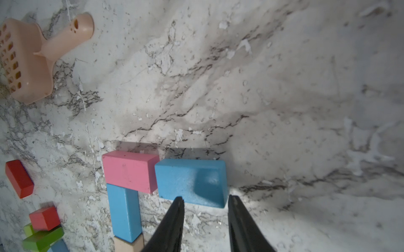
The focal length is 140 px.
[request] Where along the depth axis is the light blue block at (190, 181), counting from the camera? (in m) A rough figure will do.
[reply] 0.10 metres.
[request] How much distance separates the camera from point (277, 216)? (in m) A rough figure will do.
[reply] Estimated at 0.10 metres.
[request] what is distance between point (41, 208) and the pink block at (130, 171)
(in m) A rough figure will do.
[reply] Around 0.28 metres.
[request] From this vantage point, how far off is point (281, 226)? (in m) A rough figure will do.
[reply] Its depth is about 0.10 metres.
